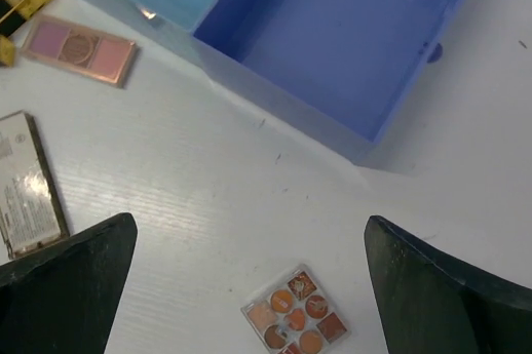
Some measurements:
If this image were rotated a full 360 degrees, on which side of the small palette at (294,318) would the pink palette at (98,54) be, left or right? Answer in JSON. Answer: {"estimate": "left"}
Which way, left or right in the image, would the pink palette at (98,54) be shoved if the small palette at (294,318) were pushed straight into it? Answer in JSON. Answer: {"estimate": "left"}
